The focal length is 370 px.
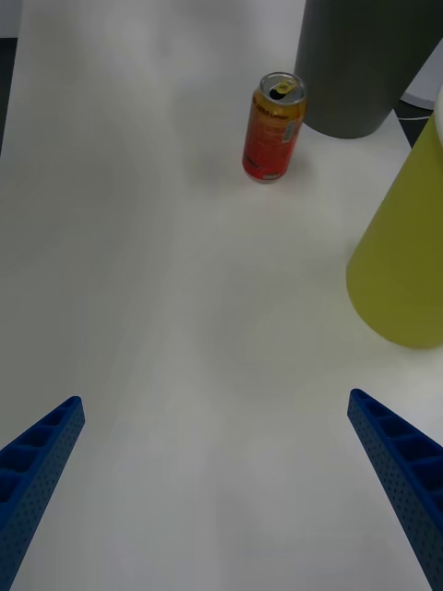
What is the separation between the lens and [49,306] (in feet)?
1.317

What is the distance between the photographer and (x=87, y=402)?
366mm

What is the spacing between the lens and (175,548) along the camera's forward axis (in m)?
0.325

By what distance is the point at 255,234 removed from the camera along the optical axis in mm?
475

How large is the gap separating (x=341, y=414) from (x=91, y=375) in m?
0.267

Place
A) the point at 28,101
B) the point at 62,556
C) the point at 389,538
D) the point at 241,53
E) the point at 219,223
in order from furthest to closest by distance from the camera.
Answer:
the point at 241,53
the point at 28,101
the point at 219,223
the point at 389,538
the point at 62,556

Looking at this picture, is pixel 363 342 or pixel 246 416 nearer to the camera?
pixel 246 416

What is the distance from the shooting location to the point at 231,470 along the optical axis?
1.177 feet

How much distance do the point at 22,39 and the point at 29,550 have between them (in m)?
0.715

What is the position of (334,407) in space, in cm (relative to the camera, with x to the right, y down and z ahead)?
(12.6, 11.8, 39.0)

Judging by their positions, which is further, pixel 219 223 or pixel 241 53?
pixel 241 53

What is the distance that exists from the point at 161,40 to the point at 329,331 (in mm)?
575

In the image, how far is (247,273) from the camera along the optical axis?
44.9cm

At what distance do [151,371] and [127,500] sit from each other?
0.403 ft

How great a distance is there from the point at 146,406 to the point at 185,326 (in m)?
0.097

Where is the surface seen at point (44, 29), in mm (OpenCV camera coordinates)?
(-291, -454, 604)

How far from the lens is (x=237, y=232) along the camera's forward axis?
1.555 feet

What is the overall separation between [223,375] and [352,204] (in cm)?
30.2

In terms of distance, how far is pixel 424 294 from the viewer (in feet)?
1.096

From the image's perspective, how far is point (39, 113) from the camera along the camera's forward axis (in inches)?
20.54

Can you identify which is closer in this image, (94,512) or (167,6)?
(94,512)

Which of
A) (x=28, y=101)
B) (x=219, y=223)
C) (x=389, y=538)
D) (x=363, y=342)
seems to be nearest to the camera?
(x=389, y=538)

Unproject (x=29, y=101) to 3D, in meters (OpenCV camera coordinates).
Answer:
(-0.278, -0.292, 0.531)
